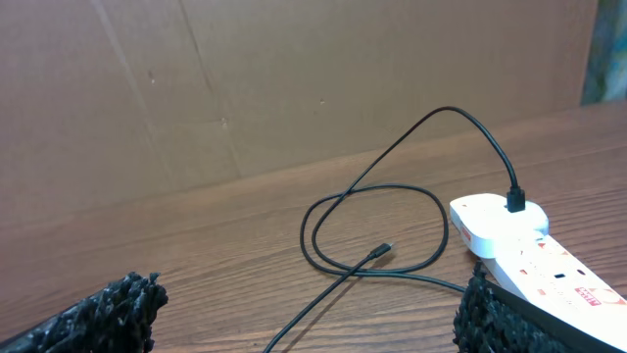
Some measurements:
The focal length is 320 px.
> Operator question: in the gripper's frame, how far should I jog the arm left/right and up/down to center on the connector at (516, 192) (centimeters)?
18.2 centimeters right, 6.0 centimeters down
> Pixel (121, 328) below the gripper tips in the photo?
yes
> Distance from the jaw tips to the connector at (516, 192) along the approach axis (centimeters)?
17.9 centimeters
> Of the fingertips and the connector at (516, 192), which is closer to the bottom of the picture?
the fingertips
